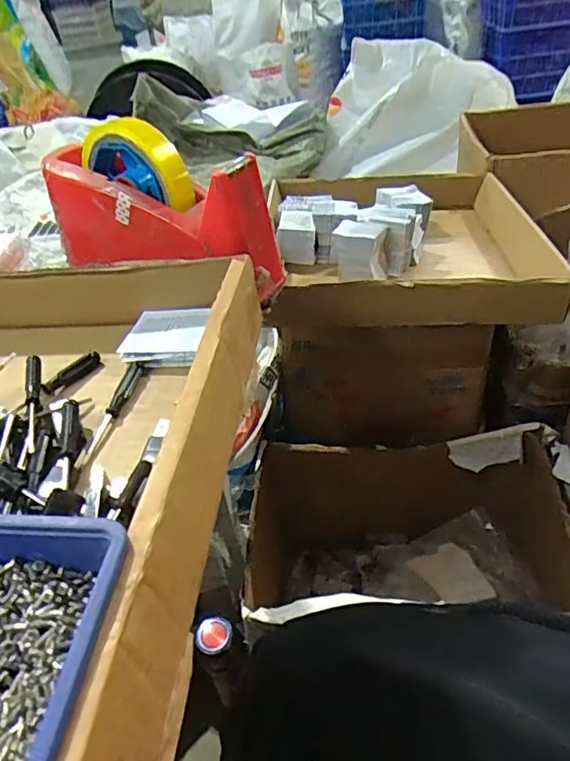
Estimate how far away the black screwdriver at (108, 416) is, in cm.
34.1
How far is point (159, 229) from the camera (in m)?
0.386
